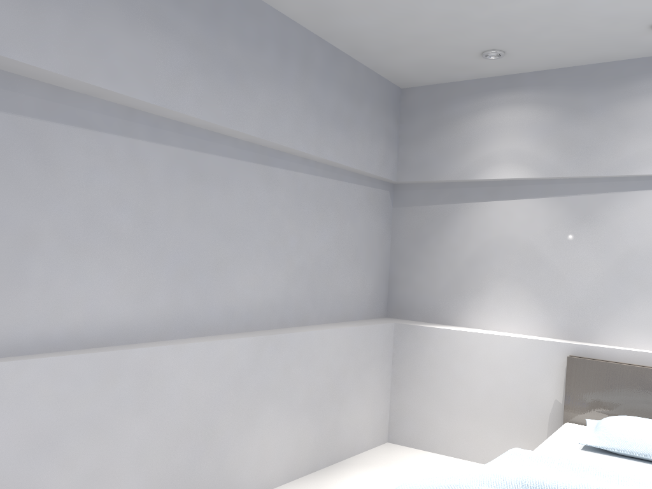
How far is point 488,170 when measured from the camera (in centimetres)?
411

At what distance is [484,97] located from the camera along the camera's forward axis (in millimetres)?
4144

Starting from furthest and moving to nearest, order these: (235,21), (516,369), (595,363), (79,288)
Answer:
(516,369) → (595,363) → (235,21) → (79,288)

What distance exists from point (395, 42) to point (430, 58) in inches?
13.8

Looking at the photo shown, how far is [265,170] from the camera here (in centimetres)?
337

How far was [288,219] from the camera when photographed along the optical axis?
11.7ft

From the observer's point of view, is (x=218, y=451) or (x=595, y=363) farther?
(x=595, y=363)

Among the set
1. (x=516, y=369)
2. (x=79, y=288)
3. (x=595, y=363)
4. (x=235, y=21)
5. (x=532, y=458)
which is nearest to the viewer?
(x=79, y=288)

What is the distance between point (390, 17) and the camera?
322cm

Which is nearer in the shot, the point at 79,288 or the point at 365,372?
the point at 79,288

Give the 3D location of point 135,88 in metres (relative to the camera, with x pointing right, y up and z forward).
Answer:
(-0.82, 0.67, 2.44)

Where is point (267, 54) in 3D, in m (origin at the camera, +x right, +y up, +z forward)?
(-0.33, 1.06, 3.16)

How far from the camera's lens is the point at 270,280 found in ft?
11.3

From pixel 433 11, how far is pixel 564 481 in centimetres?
241

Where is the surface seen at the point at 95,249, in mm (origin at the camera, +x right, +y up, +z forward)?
(-1015, -24, 2489)

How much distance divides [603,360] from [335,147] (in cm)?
218

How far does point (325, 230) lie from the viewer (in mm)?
3892

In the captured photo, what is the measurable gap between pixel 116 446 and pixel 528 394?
262cm

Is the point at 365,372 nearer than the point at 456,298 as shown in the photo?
Yes

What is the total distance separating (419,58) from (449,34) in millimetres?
459

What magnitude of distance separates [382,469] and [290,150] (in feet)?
7.03

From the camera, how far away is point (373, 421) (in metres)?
4.09

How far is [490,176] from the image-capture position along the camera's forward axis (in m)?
4.09
